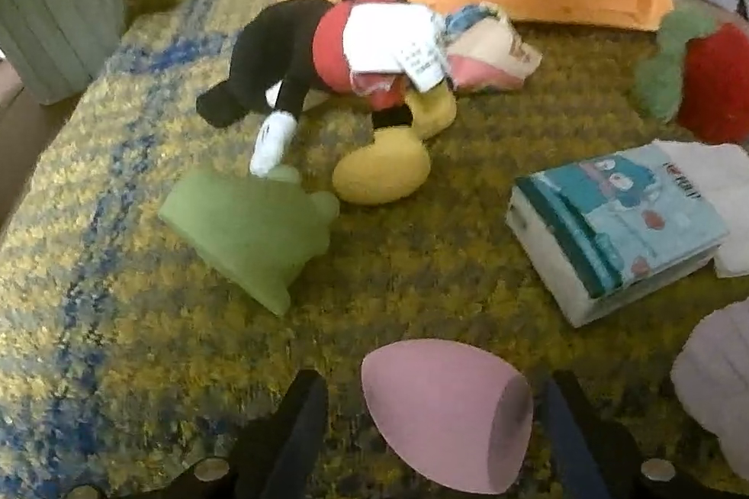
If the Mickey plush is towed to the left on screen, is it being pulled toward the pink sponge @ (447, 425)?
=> no
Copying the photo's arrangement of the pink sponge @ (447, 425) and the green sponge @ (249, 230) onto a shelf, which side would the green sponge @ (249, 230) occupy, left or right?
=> left
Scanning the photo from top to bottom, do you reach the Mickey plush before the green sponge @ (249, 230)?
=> yes
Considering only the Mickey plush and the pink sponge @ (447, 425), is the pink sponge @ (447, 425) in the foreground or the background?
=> the foreground
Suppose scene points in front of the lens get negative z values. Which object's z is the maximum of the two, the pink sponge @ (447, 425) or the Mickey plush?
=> the pink sponge
